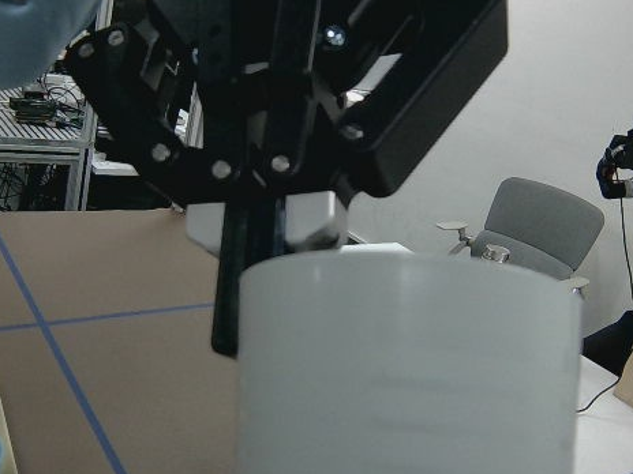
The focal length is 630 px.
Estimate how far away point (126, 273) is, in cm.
104.5
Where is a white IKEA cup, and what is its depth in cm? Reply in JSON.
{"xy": [408, 380], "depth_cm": 11.0}
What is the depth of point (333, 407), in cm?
11.4
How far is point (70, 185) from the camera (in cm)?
185.4
